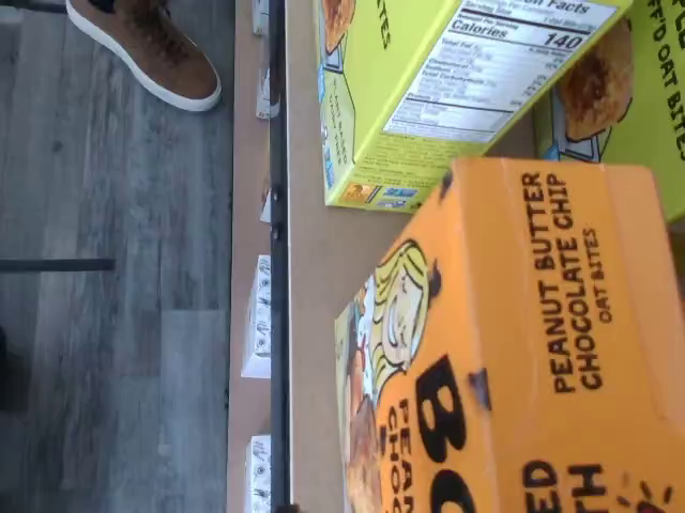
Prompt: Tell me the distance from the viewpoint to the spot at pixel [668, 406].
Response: 0.128m

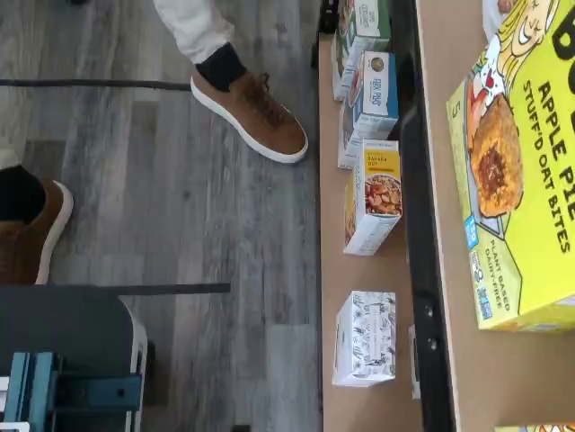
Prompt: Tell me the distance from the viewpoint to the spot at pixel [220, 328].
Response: 1.007m

